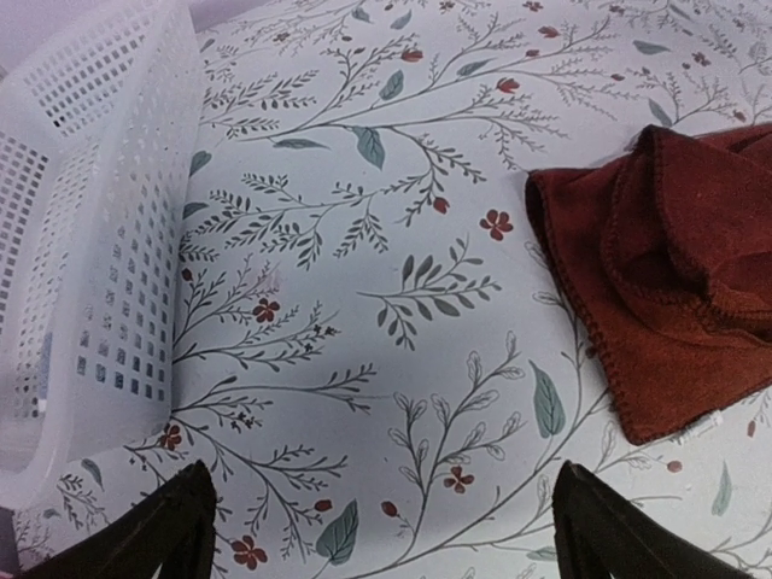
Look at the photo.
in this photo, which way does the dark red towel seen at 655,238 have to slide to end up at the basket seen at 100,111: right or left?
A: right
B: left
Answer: B
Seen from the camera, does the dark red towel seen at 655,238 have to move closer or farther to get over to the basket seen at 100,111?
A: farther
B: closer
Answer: A
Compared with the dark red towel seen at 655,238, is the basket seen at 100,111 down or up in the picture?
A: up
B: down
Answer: A
